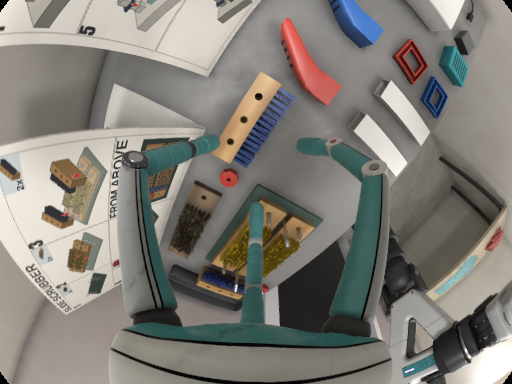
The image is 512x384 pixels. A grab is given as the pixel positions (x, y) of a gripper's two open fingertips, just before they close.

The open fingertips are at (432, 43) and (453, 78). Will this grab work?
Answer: No

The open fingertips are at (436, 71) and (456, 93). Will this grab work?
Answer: No

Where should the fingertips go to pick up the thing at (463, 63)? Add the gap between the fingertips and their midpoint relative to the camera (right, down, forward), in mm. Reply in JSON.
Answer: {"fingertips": [[437, 59], [457, 88]], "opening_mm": 88, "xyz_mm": [365, -222, 168]}

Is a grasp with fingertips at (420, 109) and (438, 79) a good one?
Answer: Yes

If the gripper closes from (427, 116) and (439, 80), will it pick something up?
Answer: Yes

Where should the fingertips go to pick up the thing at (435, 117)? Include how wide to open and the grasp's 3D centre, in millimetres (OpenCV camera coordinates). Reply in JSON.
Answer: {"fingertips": [[425, 114], [440, 83]], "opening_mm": 80, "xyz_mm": [328, -173, 205]}

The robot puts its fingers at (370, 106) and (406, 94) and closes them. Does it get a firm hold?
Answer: Yes

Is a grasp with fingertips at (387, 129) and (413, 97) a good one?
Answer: Yes

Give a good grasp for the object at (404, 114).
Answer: [[388, 129], [414, 99]]

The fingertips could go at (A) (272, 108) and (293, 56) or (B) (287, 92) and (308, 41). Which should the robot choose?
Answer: B

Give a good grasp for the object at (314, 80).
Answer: [[283, 76], [313, 56]]

